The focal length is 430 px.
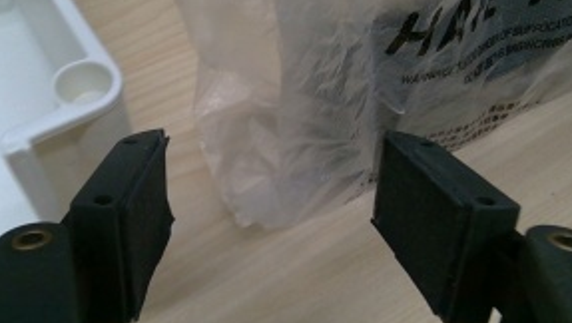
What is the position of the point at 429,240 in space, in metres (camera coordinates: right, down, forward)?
(0.028, 0.016, 0.090)

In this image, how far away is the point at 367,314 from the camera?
0.557 ft

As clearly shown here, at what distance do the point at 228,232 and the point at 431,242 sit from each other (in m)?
0.106

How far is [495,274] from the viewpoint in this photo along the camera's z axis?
0.081 m

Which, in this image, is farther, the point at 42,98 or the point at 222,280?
the point at 42,98

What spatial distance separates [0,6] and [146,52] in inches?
3.65

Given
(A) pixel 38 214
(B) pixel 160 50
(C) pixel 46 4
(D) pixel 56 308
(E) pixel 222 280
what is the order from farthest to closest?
(B) pixel 160 50 > (E) pixel 222 280 > (C) pixel 46 4 > (A) pixel 38 214 > (D) pixel 56 308

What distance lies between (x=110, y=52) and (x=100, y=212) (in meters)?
0.176

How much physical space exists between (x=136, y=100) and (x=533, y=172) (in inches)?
7.64

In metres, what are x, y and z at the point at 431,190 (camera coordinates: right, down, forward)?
(0.028, 0.006, 0.089)

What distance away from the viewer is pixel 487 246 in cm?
8.1

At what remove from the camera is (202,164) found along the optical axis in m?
0.194

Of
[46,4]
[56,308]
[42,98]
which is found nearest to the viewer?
[56,308]

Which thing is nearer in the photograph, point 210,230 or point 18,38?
point 210,230

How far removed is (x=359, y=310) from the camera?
0.170m

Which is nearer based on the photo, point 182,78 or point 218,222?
point 218,222

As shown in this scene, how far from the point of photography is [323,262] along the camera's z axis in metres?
0.179

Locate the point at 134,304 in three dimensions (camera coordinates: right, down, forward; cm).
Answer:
(-2.8, 2.6, 7.7)

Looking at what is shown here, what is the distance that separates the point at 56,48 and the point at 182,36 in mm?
79

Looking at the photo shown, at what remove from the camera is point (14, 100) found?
7.83 inches

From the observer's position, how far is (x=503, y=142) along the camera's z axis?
0.224 metres

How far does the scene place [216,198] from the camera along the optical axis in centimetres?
18.7

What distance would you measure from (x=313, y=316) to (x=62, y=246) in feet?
0.391
